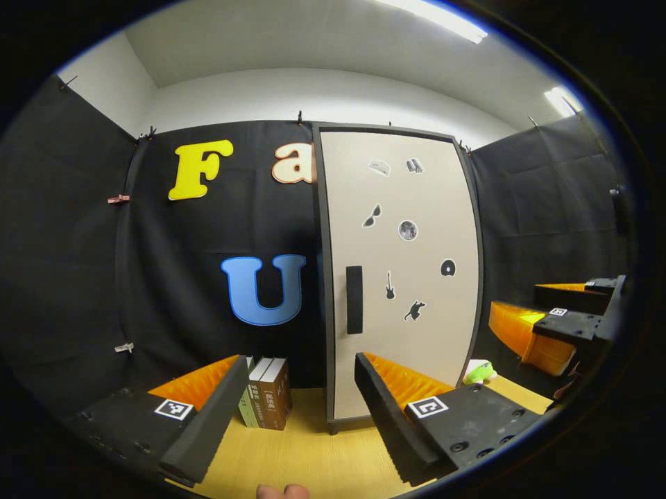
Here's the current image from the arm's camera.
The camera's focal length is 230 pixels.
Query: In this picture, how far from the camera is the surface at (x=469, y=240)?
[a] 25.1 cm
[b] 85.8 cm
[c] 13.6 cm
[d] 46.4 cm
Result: [d] 46.4 cm
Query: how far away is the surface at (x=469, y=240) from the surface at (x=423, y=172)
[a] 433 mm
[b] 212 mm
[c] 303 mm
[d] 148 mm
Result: [b] 212 mm
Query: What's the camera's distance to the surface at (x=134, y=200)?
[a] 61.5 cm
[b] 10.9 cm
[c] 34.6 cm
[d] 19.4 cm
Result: [a] 61.5 cm
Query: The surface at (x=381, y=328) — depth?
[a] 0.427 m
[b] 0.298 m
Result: [a] 0.427 m
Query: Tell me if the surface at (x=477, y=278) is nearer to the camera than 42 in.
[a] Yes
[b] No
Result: [a] Yes
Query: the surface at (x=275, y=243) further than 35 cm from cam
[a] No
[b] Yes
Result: [b] Yes
